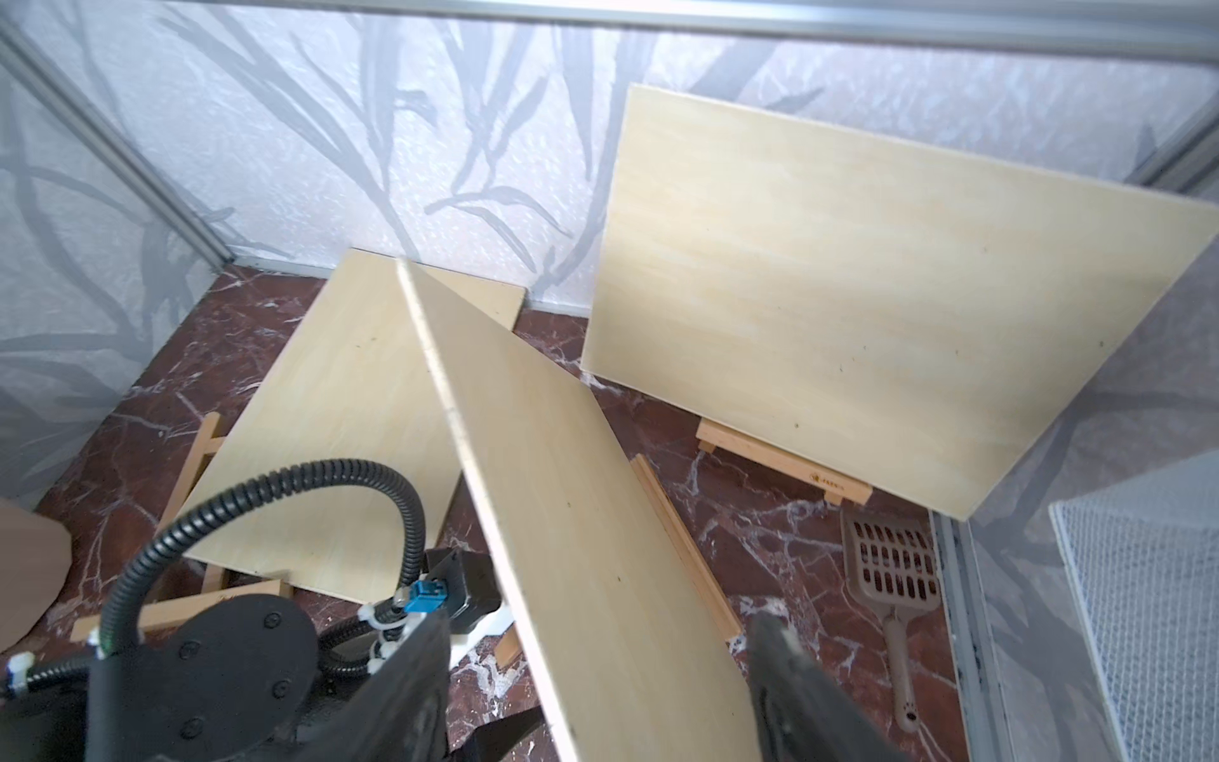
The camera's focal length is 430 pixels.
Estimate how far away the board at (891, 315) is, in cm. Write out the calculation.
Real size ≈ 30.4 cm
Edge pixels: (858, 478), (927, 146)
Apparent size = √((927 − 858)² + (478 − 146)²) = 339 px
Depth = focal length × real size / apparent size = 430 × 30.4 / 339 = 38.6 cm
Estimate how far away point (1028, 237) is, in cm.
33.7
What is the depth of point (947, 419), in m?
0.415
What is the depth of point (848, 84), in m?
0.381
